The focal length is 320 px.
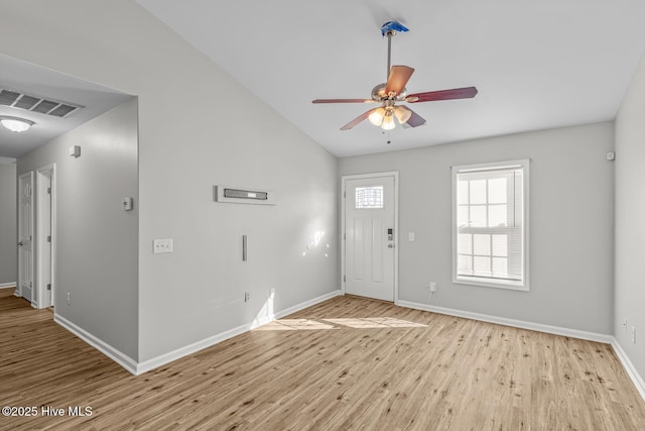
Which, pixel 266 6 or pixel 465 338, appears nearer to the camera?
pixel 266 6

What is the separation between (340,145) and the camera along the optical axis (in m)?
5.02

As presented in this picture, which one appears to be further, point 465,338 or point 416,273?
point 416,273

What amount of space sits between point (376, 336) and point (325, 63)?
300 centimetres

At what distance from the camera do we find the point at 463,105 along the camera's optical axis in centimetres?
346

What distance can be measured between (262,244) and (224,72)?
205cm

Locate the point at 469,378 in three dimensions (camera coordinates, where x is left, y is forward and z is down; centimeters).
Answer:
(-126, 271, 139)

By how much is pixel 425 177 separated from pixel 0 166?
7.70 metres

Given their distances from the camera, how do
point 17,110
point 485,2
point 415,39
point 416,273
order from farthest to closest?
point 416,273 → point 17,110 → point 415,39 → point 485,2

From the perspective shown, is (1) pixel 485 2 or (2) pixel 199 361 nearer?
(1) pixel 485 2

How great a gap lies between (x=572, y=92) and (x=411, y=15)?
6.24 feet

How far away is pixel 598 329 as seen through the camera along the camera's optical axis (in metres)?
3.52

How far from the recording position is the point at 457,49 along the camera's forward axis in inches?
104

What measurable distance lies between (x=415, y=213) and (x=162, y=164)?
3443 mm

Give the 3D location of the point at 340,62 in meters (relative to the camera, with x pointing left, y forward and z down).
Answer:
(-0.17, 3.03, -1.47)

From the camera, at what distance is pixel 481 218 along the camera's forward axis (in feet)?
13.9

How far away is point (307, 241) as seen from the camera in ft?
15.8

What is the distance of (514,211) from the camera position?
13.1 ft

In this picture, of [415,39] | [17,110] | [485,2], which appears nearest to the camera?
[485,2]

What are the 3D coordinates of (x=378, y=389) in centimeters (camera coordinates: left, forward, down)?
(-45, 253, 139)

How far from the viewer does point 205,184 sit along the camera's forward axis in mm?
3312

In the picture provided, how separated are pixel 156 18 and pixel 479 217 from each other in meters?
4.27

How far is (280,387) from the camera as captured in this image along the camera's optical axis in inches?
101
